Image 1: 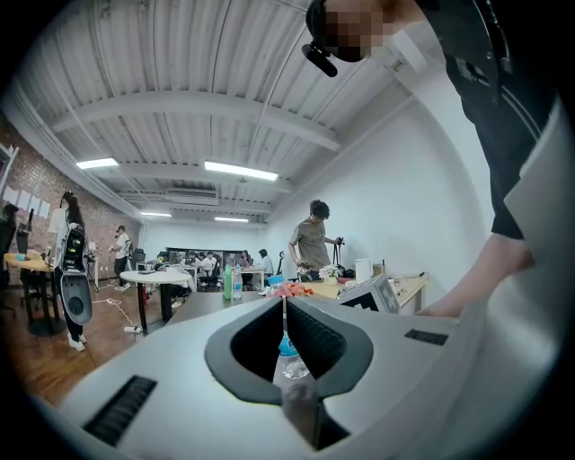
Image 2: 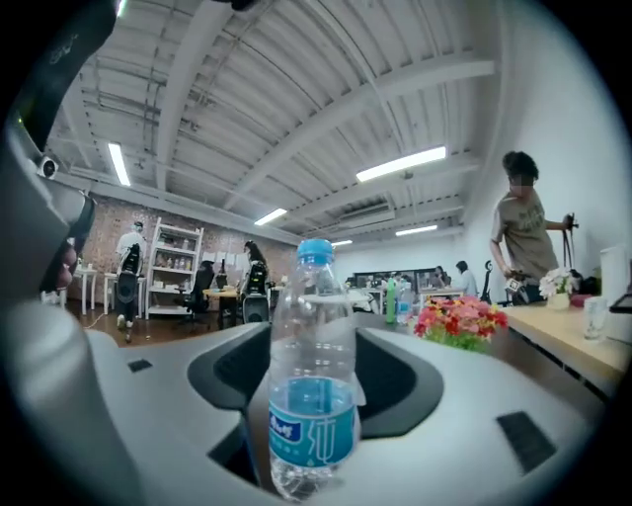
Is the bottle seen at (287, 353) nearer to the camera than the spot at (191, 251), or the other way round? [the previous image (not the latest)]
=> bottle seen at (287, 353)
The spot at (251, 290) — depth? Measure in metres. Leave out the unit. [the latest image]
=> 1.83
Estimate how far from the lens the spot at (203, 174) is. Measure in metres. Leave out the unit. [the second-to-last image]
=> 2.66
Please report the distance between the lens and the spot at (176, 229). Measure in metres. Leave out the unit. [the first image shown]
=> 4.24
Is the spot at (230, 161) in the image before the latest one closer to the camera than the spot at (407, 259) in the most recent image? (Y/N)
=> Y.
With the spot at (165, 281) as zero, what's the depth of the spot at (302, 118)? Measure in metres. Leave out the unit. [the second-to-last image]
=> 0.34
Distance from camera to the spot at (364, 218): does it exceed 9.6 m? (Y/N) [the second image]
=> N.
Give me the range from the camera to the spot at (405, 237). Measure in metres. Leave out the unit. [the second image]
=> 4.63
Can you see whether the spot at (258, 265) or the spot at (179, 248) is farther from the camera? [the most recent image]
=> spot at (179, 248)
